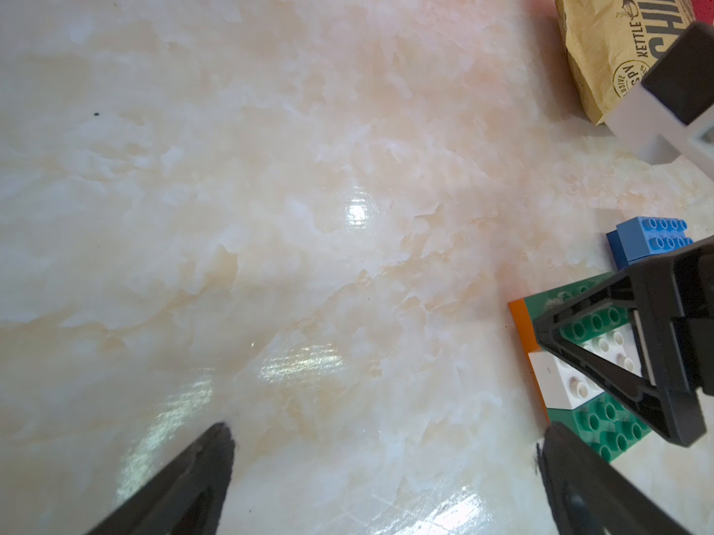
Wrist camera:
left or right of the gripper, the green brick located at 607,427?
right
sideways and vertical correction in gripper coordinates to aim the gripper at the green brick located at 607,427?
right: 12.5 cm; down: 8.1 cm
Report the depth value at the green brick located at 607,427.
about 18.7 cm
